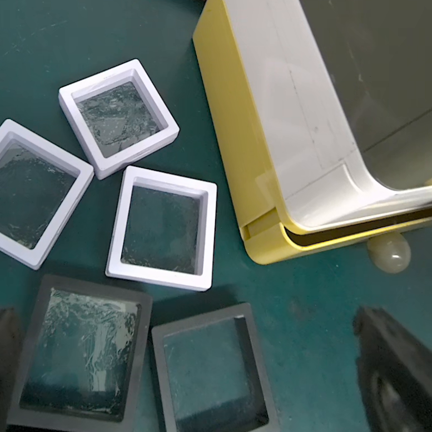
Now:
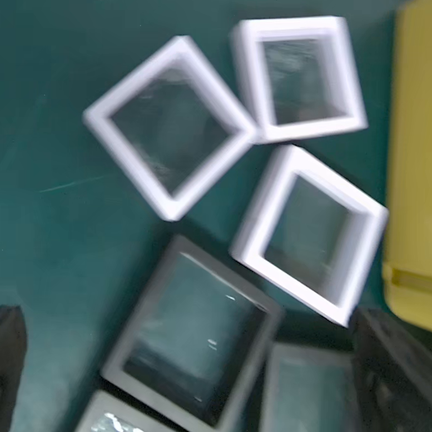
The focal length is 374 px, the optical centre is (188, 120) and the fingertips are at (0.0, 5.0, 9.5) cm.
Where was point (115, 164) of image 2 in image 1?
out of view
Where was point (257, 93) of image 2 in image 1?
[84, 138]
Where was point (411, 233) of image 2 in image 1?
[245, 194]
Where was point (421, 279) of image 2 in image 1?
[257, 223]
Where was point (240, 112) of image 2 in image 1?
[74, 158]
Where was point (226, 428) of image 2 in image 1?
[131, 416]
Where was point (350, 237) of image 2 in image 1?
[200, 218]
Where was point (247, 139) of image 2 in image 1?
[86, 177]
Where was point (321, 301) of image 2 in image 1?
[186, 276]
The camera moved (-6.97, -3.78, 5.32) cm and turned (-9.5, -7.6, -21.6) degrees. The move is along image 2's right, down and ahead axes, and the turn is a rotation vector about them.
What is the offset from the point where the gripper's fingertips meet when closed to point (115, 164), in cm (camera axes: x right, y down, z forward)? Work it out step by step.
Same point in image 1: out of view, so can't triangulate
Depth by eye ≈ 20.3 cm
Right of the camera ≈ -4.0 cm
Down from the camera ≈ 2.2 cm
From the fingertips = (right, down, depth) − fingertips = (-4.0, 2.2, 20.3) − (0.0, 5.0, 9.5) = (-4.0, -2.8, 10.8) cm
If I closed now, would that point be between the fingertips? no
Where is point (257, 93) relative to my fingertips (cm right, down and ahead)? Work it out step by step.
Same point in image 1: (84, 138)
Lens distortion: small
With the camera's turn undone = (84, 138) rotated by (9.5, 7.6, 21.6) degrees = (146, 47)
Disparity in x = 146 − 257 = -111 px
Pixels from centre = 146 − 188 = -42 px
Depth = (focal length × move right − pixels from centre × move ahead) ÷ disparity = (374 × (-6.97) − (-42) × 5.32) ÷ (-111) = (-2606.78 − (-223.44)) ÷ (-111) = -2383.34 ÷ (-111) = 21.5 cm
Right of the camera = (x − centre x) × depth ÷ focal length = (257 − 188) × 21.5 ÷ 374 = 4.0 cm
Down from the camera = (y − centre y) × depth ÷ focal length = (93 − 120) × 21.5 ÷ 374 = -1.6 cm
From the fingertips = (right, down, depth) − fingertips = (4.0, -1.6, 21.5) − (0.0, 5.0, 9.5) = (4.0, -6.6, 12.0) cm
If I closed now, would that point be between the fingertips? no
